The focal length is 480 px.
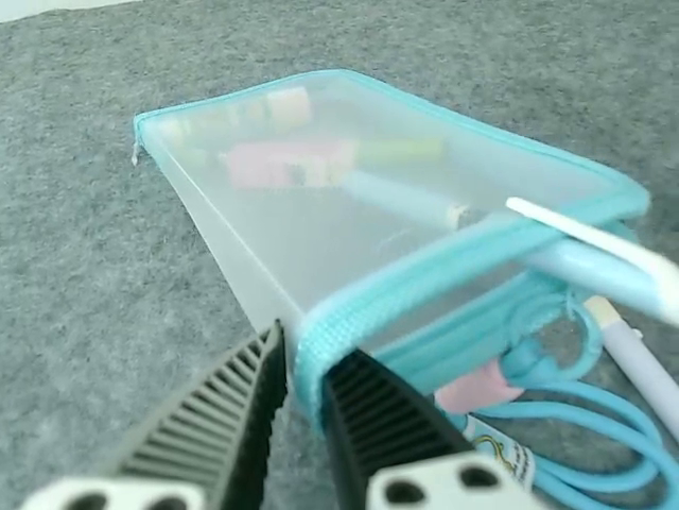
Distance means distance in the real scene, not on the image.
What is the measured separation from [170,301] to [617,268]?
0.172 metres

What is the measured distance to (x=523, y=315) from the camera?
0.436ft

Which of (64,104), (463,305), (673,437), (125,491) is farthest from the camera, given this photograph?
(64,104)

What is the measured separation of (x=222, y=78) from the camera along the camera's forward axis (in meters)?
0.307

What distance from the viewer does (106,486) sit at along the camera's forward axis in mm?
74

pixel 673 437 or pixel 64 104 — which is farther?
pixel 64 104

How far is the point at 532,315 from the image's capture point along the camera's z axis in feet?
0.438

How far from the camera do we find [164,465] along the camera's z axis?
7.8 cm

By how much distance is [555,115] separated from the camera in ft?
0.924

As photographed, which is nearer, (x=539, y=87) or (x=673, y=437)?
(x=673, y=437)

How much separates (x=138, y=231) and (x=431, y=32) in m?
0.234

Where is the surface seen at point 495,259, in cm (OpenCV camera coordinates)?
(3.9, 0.0, 11.7)

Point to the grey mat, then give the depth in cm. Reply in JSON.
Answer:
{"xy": [85, 266], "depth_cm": 22.4}

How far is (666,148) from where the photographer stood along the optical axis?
25.7cm

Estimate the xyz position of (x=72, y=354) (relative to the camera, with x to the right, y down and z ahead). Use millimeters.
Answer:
(-111, 40, 201)

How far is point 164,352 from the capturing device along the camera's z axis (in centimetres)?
19.8

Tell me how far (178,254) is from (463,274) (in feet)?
0.499

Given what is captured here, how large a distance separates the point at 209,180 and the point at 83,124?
125mm
